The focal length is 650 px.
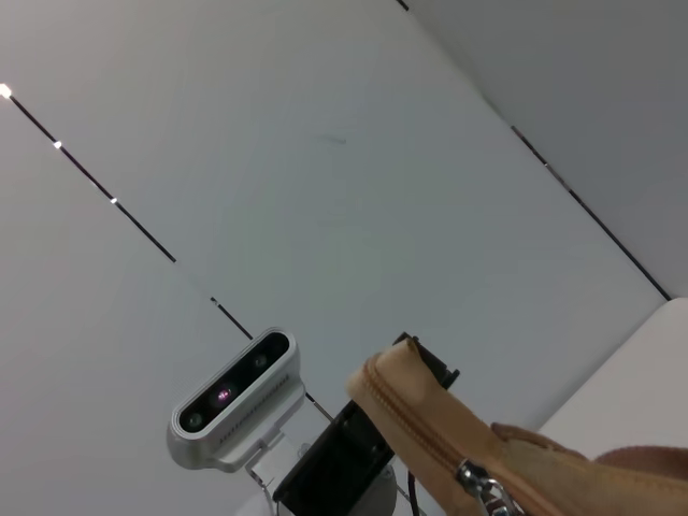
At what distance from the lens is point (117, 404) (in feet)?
2.49

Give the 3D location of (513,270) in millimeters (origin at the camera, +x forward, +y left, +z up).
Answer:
(827, -205, -14)

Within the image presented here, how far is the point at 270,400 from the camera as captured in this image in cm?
39.1

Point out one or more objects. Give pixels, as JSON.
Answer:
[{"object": "zipper", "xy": [425, 431]}]

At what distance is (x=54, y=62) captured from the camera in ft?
2.43

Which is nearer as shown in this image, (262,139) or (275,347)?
(275,347)

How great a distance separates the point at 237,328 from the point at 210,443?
42.2 cm

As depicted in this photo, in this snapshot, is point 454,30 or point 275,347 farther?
point 454,30

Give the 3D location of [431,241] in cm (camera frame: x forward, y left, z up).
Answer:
(81.0, -10.0, 2.3)

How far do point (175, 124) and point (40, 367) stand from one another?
1.043ft

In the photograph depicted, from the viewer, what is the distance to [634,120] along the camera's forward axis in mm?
671

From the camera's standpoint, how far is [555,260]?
0.83 meters

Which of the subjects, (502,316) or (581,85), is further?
(502,316)

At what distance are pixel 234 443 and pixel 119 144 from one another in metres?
0.49

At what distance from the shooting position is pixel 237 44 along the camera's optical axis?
77.1 centimetres

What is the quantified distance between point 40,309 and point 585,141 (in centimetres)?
65.0

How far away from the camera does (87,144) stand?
75.0 cm

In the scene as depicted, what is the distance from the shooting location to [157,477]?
0.77m
